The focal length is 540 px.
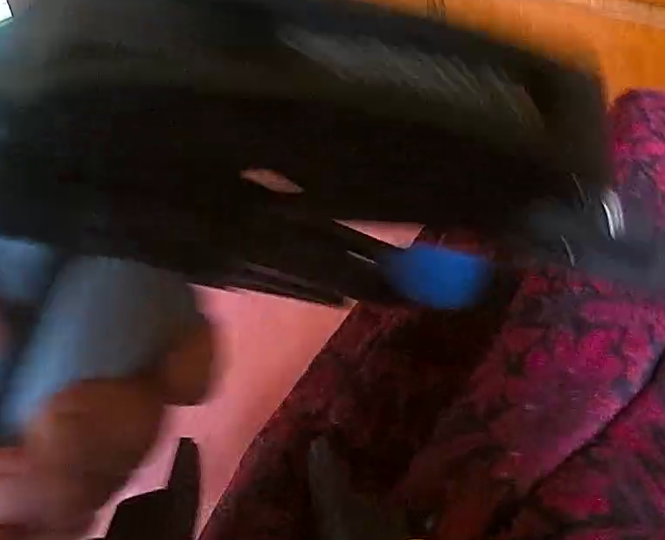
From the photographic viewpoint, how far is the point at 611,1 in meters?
0.431

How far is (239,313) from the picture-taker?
310 mm

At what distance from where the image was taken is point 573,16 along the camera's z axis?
18.17 inches

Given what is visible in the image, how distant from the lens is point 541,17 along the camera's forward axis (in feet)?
1.584

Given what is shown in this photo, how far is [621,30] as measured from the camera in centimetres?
43.9

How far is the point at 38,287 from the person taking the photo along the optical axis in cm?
9.5

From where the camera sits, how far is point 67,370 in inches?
3.95
